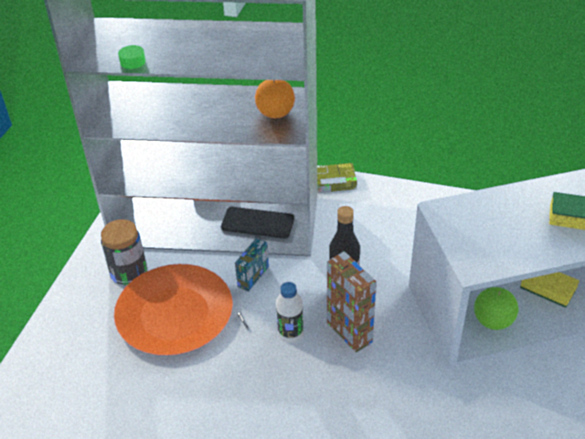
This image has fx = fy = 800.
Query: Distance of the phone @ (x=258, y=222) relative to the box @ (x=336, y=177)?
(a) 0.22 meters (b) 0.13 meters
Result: (a) 0.22 meters
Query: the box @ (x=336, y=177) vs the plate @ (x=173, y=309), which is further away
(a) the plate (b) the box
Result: (b) the box
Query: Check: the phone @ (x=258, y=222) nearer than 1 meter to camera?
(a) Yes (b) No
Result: (b) No
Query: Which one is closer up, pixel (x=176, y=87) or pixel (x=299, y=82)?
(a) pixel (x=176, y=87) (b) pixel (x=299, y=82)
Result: (a) pixel (x=176, y=87)
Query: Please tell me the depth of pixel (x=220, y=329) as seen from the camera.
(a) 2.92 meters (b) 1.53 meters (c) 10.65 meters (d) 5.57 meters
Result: (b) 1.53 meters
